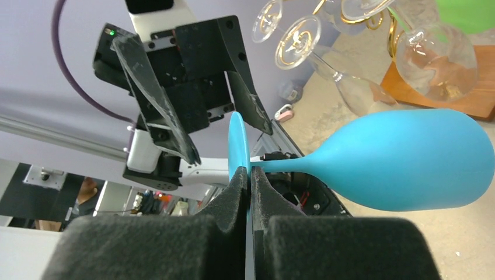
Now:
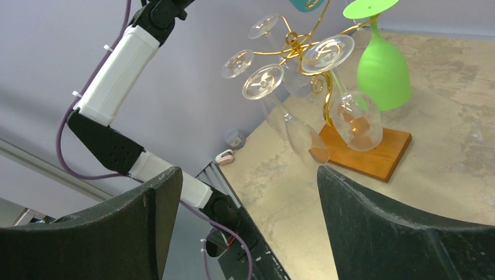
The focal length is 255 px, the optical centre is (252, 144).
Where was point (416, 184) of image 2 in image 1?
out of view
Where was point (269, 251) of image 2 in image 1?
[344, 210]
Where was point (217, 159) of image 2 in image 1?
[276, 117]
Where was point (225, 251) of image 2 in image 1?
[299, 211]
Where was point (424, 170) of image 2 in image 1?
out of view
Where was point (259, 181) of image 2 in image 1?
[324, 135]
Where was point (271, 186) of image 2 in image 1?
hidden
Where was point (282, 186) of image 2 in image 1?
hidden
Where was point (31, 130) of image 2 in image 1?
[107, 129]
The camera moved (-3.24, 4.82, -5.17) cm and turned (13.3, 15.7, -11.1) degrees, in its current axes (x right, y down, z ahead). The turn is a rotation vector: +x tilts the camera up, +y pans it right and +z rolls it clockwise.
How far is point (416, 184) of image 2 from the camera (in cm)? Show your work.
Match in image 1: out of view, so can't triangulate
Depth ≈ 49.2 cm
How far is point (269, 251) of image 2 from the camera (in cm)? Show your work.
Match in image 1: (344, 210)
Lens distortion: small
Without the rotation = (344, 210) rotated by (-13.3, -15.7, 11.1) degrees = (255, 284)
Parallax in y = 284 - 251 = 33 px
Pixels from centre = 284 - 144 = 140 px
Depth = (focal length * move down - pixels from centre * move ahead) / parallax = (255 * 4.82 - 140 * (-5.17)) / 33 = (1229.1 - (-723.8)) / 33 = 1952.9 / 33 = 59.2 cm
